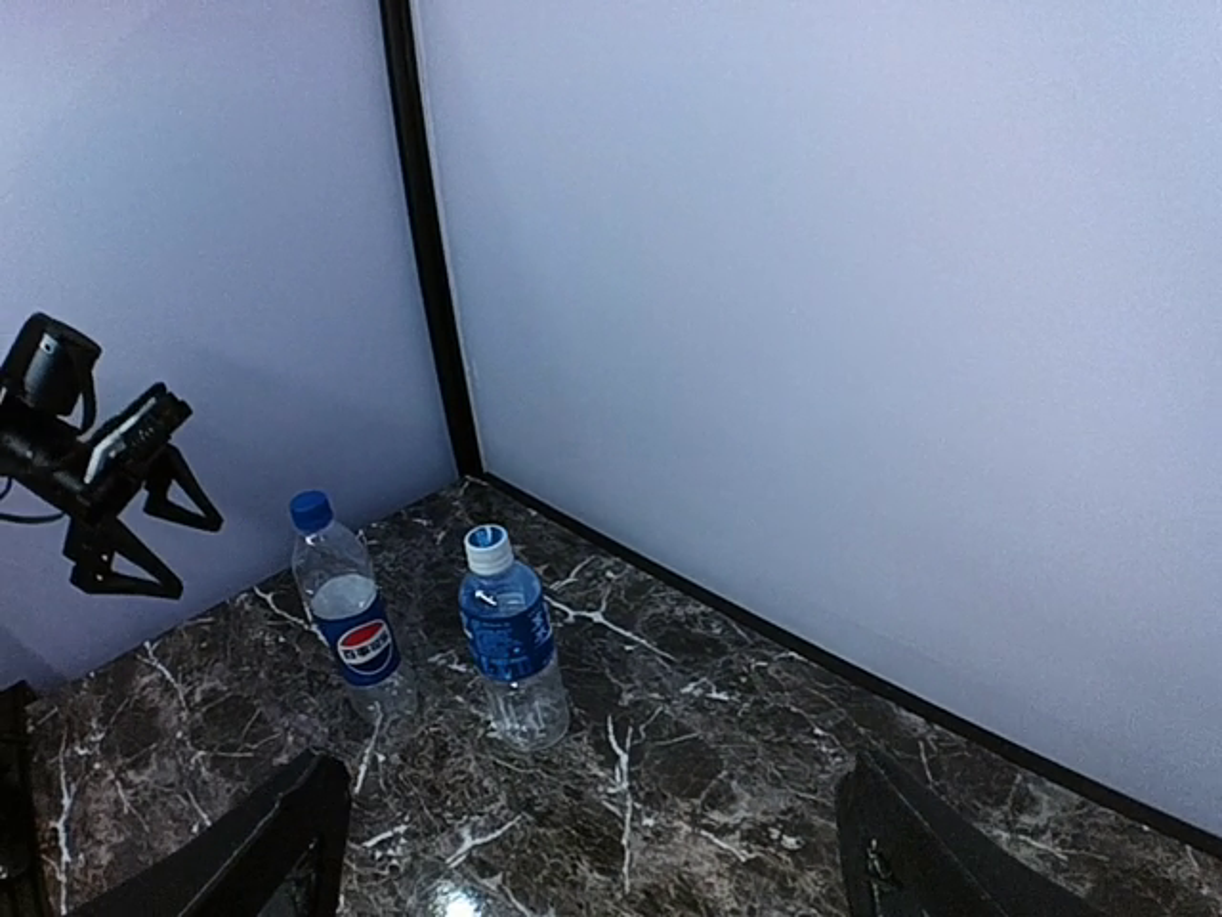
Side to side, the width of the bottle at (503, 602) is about 6.0 cm.
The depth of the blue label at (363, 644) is 48.8 cm.
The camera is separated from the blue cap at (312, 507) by 44.4 cm.
